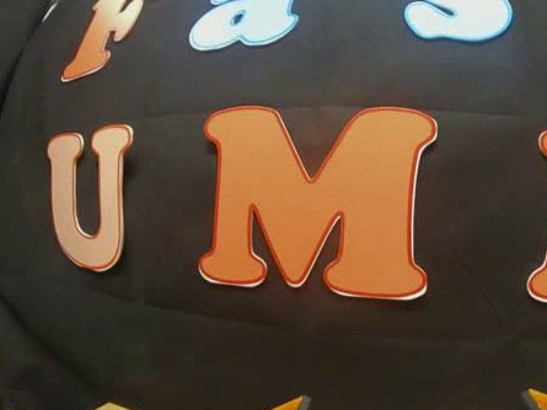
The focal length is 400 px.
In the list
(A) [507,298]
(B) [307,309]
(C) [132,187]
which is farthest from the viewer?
(C) [132,187]

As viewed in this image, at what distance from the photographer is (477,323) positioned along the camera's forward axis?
0.51m

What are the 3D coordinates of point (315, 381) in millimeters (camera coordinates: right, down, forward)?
(55, 339, 613)

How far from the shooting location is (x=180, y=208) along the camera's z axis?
0.68 m

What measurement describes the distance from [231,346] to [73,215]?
1.516ft

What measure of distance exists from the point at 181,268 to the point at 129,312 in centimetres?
18.6

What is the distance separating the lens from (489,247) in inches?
20.00

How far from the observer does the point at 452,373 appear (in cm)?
52.8

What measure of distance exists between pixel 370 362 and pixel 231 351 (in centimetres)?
25.0

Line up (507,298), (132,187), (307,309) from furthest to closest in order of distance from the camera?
1. (132,187)
2. (307,309)
3. (507,298)

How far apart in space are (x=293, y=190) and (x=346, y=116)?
15.4cm

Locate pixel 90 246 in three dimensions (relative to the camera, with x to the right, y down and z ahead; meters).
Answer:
(-0.395, 0.084, 0.766)

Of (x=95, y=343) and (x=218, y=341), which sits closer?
(x=218, y=341)

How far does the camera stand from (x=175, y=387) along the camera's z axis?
72.4cm

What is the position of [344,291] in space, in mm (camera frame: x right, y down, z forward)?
(106, 150, 582)

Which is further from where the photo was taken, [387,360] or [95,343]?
[95,343]

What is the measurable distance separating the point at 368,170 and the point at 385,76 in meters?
0.18

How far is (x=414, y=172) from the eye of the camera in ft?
1.79

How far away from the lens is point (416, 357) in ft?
1.80

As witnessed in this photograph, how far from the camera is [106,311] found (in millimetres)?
767

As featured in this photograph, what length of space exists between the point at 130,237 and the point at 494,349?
0.68 meters

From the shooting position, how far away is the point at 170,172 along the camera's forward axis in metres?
0.69

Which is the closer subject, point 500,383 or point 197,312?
point 500,383
